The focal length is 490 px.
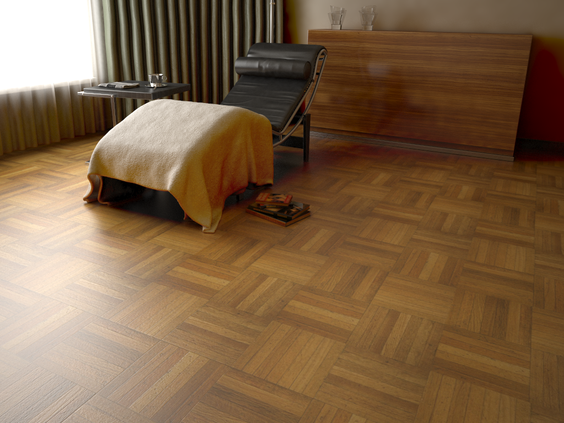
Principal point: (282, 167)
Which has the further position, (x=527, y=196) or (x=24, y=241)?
(x=527, y=196)

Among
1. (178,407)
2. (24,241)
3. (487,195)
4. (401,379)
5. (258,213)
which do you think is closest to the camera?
(178,407)

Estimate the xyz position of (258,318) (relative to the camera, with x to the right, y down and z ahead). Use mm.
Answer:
(-79, 511, 1647)

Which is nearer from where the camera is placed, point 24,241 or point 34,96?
point 24,241

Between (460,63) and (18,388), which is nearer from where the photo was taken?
(18,388)

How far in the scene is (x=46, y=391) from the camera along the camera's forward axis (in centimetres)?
131

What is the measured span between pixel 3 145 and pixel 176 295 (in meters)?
2.35

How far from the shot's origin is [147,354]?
4.80ft

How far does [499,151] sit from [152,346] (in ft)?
9.85

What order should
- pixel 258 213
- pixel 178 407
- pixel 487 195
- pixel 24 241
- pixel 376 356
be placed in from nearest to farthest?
1. pixel 178 407
2. pixel 376 356
3. pixel 24 241
4. pixel 258 213
5. pixel 487 195

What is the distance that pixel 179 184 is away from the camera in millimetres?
2247

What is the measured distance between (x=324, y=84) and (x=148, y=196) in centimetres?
194

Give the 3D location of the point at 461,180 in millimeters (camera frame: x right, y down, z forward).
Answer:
(1150, 85, 3120)

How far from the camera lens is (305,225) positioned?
2.40 metres

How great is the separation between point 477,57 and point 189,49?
235 cm

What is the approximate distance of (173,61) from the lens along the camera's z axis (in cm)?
416

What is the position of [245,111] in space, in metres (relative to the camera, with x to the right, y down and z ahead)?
(-0.20, -0.31, 2.67)

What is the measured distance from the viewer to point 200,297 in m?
1.76

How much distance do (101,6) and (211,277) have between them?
2.95 meters

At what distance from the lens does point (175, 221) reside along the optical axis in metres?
2.42

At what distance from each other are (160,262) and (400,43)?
2.59m

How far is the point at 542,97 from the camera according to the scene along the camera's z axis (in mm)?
3765

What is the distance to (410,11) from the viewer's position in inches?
159
